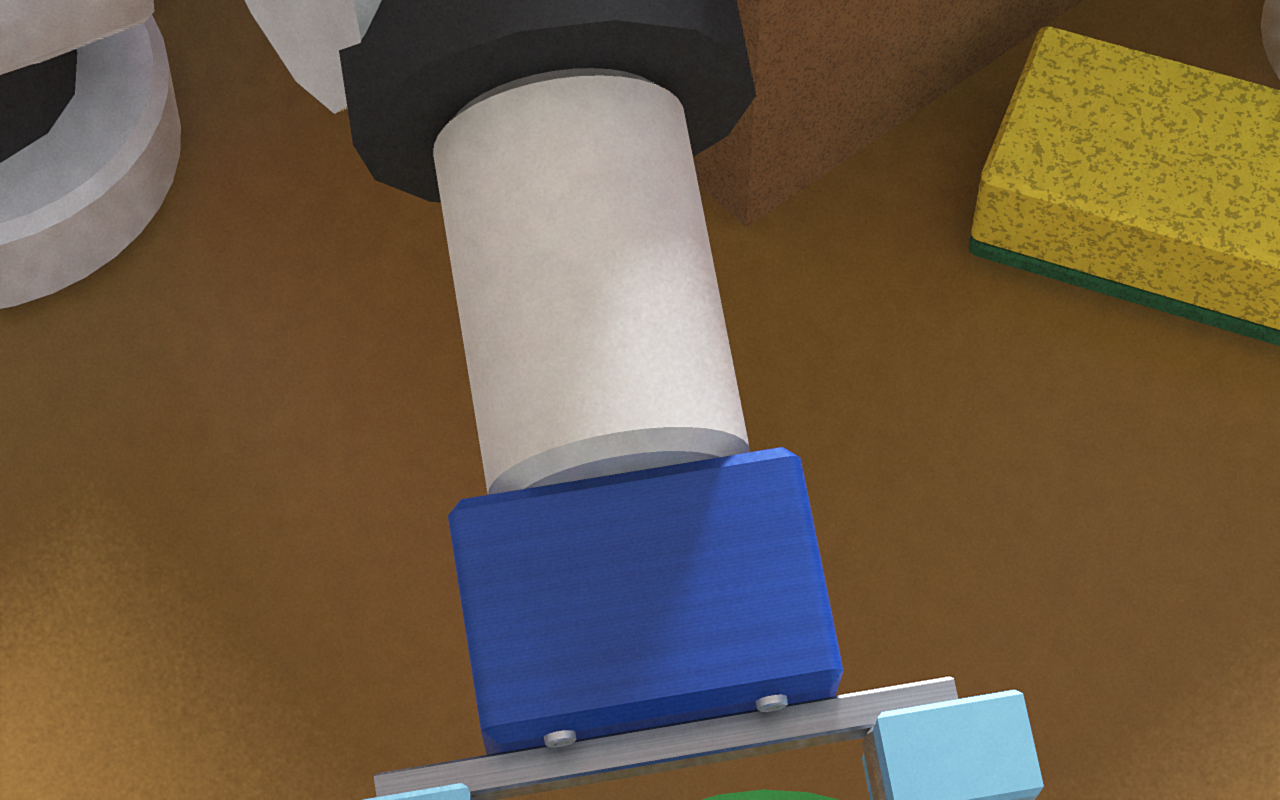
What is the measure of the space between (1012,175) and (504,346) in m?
0.34

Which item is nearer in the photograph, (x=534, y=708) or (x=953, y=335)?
(x=534, y=708)

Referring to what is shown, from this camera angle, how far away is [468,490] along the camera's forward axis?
0.73m

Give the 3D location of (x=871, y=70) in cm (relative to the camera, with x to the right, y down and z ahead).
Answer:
(6.7, -9.5, 77.4)

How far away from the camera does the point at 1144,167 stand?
75.3 centimetres

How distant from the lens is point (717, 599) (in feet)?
1.41

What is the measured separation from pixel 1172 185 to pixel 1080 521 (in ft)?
0.33

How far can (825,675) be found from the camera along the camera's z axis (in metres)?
0.43

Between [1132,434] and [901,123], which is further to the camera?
[901,123]

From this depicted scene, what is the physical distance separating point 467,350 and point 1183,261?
1.138 feet

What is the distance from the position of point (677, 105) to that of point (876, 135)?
34.7 centimetres

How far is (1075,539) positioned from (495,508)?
322mm

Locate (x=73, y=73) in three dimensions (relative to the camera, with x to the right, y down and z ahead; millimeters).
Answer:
(-161, -93, 765)

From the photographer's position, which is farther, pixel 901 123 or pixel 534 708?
pixel 901 123

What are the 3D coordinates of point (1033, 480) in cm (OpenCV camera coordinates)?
(10.7, 2.2, 73.4)

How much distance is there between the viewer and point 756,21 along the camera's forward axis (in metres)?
0.71

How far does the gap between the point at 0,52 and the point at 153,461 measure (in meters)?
0.12

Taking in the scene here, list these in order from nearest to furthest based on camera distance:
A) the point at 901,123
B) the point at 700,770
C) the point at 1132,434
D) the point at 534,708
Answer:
the point at 534,708 < the point at 700,770 < the point at 1132,434 < the point at 901,123

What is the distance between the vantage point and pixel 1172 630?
70.7 centimetres

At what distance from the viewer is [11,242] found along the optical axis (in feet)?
2.42

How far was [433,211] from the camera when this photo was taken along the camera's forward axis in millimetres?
787

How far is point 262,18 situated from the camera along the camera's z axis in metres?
0.51

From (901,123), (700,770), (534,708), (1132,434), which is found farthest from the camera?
(901,123)
